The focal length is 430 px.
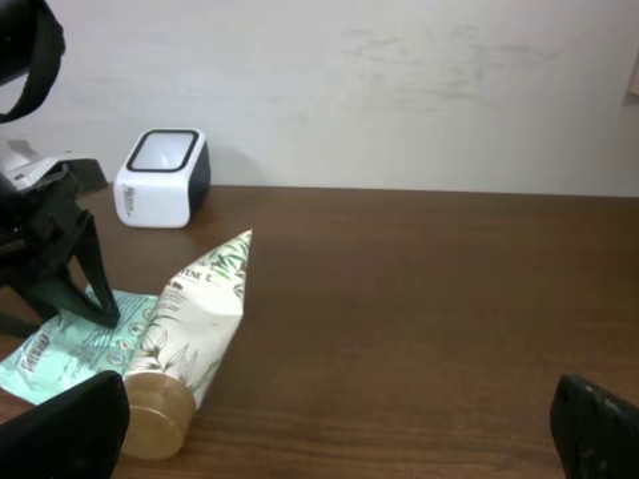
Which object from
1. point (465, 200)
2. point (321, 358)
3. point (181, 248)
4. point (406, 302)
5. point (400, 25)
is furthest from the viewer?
point (465, 200)

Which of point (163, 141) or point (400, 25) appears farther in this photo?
point (163, 141)

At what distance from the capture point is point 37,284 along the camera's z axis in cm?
25.5

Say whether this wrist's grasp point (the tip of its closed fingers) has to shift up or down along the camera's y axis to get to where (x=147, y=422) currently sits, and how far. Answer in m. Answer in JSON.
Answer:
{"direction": "down", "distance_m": 0.069}

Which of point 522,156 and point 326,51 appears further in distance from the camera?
point 522,156

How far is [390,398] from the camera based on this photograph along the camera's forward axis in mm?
302

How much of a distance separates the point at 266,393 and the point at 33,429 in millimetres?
254

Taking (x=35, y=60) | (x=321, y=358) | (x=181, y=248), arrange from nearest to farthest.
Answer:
(x=35, y=60) < (x=321, y=358) < (x=181, y=248)

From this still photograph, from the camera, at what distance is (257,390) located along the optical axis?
1.022 ft

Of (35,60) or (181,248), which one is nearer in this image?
(35,60)

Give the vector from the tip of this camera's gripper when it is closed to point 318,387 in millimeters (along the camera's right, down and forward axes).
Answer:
(-4, 73, 218)

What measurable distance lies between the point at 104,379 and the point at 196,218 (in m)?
0.480

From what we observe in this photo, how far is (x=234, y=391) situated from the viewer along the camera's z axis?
312 mm

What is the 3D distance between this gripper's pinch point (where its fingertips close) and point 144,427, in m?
0.201

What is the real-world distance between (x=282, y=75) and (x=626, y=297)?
1.530 ft

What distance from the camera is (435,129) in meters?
0.580

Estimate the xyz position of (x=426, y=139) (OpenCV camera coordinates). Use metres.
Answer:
(0.148, -0.138, 0.588)

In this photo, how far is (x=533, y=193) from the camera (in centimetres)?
61.1

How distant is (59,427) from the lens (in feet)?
0.245

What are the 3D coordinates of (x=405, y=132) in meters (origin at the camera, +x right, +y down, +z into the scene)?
(0.118, -0.147, 0.586)

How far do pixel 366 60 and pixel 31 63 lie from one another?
0.398 meters

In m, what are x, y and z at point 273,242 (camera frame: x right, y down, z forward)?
(-0.052, 0.004, 0.496)

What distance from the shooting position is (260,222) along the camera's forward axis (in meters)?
0.540

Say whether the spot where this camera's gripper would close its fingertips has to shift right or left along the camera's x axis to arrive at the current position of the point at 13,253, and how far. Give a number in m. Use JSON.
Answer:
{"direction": "left", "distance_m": 0.175}

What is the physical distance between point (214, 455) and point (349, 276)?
21.6cm

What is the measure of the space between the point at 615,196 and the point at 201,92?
60.1 cm

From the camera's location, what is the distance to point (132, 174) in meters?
0.511
